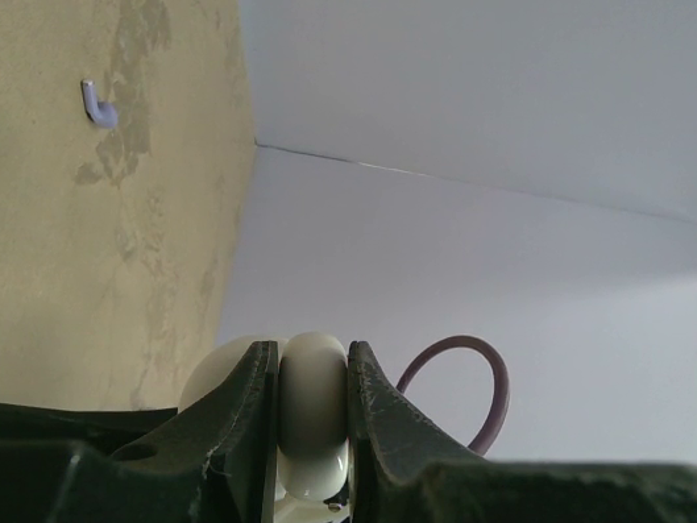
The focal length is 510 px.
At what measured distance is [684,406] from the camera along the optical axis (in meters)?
0.94

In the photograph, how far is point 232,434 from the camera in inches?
3.15

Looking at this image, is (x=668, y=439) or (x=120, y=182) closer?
(x=120, y=182)

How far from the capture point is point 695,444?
93.1 cm

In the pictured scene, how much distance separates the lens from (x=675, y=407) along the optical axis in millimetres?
942

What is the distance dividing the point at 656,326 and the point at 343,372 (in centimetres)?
103.9

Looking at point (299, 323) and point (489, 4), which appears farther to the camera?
point (299, 323)

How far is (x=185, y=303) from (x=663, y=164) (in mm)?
795

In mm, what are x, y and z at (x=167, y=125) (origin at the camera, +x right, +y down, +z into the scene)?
(-154, -115, 434)

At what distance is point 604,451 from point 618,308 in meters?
0.26

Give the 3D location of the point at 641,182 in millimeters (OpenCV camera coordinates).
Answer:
(527, -142, 923)

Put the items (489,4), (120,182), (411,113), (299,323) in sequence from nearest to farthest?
(120,182) < (489,4) < (411,113) < (299,323)

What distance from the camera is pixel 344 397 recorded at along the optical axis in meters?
0.12

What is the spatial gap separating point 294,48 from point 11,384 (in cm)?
58.2

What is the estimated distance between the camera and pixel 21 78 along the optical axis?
22.5 cm

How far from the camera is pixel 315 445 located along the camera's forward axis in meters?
0.12

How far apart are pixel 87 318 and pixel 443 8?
0.52 meters

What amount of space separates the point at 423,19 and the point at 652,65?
303 millimetres

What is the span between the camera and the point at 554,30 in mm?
623

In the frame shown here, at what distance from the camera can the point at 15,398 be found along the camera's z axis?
10.37 inches

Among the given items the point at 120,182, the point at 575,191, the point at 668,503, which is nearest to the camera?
the point at 668,503

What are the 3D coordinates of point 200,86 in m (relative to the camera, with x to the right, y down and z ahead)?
(-0.148, -0.175, 0.511)
